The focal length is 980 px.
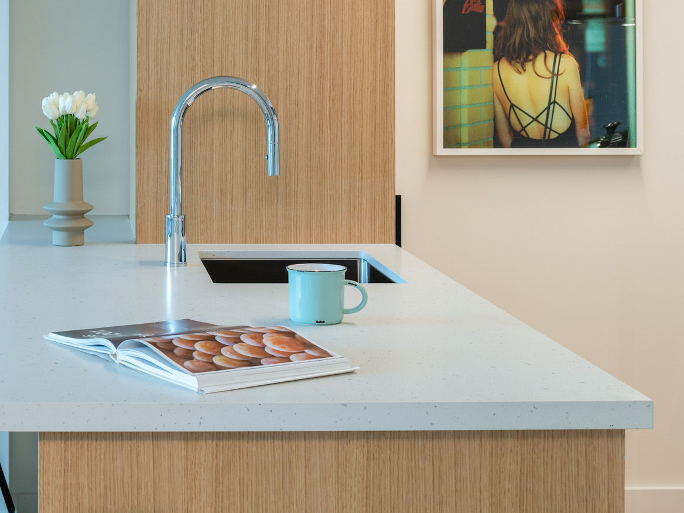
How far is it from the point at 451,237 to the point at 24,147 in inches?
53.1

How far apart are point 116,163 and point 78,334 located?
1827 mm

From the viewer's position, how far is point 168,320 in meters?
1.46

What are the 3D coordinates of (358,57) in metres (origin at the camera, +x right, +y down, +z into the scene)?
(0.04, -0.51, 2.50)

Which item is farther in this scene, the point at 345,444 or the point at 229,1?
the point at 229,1

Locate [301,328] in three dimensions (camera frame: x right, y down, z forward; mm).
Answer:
(-60, 107, 1461)

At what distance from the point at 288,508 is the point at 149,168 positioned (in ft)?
5.15

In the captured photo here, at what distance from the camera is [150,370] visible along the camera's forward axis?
1137 millimetres

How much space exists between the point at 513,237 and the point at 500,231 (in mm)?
48

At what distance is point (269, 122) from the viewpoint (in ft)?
7.40

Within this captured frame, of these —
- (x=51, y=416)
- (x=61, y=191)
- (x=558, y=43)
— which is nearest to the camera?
(x=51, y=416)

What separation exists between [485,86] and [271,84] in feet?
2.77

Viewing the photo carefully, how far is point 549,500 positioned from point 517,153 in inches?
82.1

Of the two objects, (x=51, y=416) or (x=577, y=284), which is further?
(x=577, y=284)

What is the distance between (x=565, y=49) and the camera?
3.04m

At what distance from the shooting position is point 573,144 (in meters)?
3.07

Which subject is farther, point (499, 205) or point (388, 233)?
point (499, 205)

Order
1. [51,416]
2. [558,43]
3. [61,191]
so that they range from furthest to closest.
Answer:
[558,43]
[61,191]
[51,416]

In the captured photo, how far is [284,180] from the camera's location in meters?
2.52

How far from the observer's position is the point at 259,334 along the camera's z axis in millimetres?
1263

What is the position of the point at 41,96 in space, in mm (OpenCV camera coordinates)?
(-908, -483, 2970)

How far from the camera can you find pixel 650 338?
10.5ft

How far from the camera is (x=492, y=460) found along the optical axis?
108 cm
